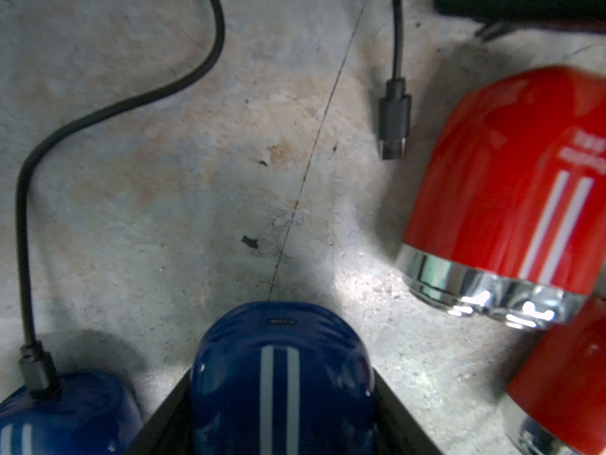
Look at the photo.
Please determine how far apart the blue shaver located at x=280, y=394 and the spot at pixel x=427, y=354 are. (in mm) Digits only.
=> 84
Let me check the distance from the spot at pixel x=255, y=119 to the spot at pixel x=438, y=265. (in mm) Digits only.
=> 74
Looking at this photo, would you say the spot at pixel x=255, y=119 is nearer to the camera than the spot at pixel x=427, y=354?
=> Yes
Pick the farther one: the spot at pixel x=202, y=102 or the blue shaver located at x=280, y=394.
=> spot at pixel x=202, y=102
